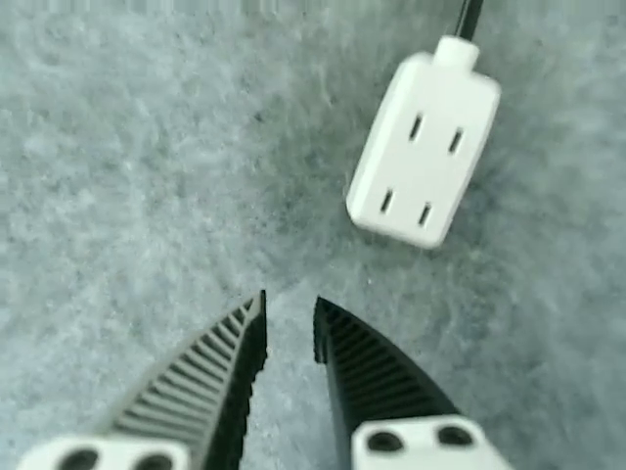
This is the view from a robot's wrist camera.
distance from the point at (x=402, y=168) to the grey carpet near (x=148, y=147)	7.1 centimeters
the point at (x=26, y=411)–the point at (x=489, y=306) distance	15.2 centimeters
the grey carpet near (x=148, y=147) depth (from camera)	12.7 centimeters
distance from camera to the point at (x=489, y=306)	13.8 centimeters
